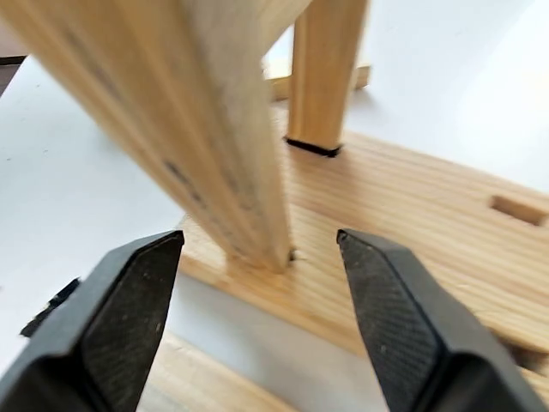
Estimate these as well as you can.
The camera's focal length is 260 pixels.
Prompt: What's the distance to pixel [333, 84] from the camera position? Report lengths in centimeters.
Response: ~15.1 cm

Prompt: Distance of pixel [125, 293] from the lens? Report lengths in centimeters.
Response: ~6.3 cm

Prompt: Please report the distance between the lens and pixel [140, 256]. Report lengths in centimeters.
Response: ~7.0 cm

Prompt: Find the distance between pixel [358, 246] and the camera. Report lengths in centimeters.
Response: ~8.2 cm

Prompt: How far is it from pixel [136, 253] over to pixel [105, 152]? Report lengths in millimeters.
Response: ~177 mm

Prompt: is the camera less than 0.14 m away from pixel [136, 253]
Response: yes

